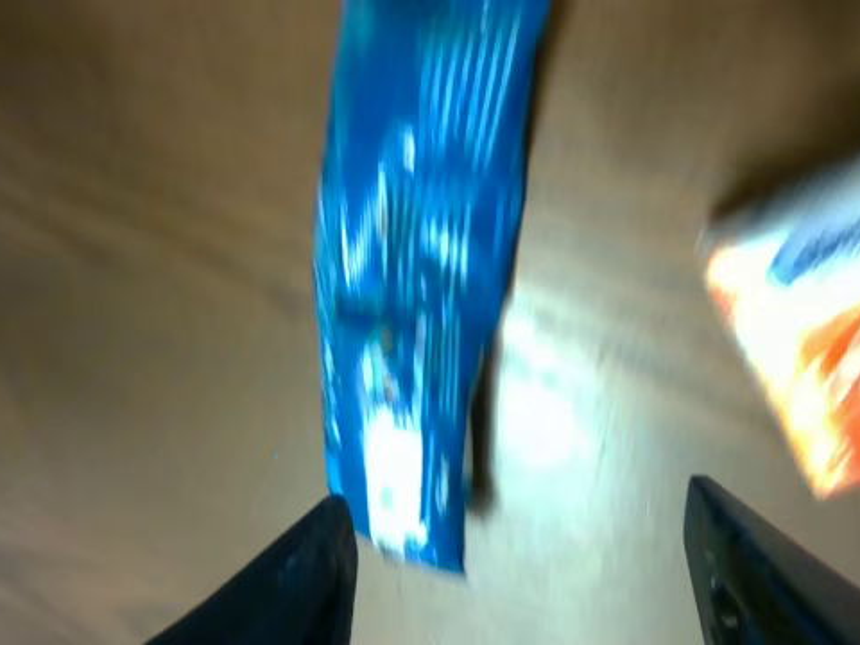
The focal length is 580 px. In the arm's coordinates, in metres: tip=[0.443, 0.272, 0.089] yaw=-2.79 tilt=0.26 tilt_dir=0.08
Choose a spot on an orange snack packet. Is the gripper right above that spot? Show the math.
Orange snack packet: at (855, 285)
Where the gripper would land: (578, 330)
Error right in the picture ≈ 0.065 m
Error up in the picture ≈ 0.028 m
Picture right, in the arm's axes = (cos(yaw), sin(yaw)) = (cos(-2.79), sin(-2.79)) = (-0.939, -0.344)
Picture up, in the arm's axes = (-sin(yaw), cos(yaw)) = (0.344, -0.939)
Move = error right × picture right + error up × picture up = 0.065 × (-0.939, -0.344) + 0.028 × (0.344, -0.939) = (-0.051, -0.049) m
Goal = tip + move = (0.443, 0.272) + (-0.051, -0.049) = (0.392, 0.223) m
Length of the move = √((-0.051)² + (-0.049)²) = 0.071 m
Lined up (within 0.02 m)? 0.071 ≥ 0.02, so no
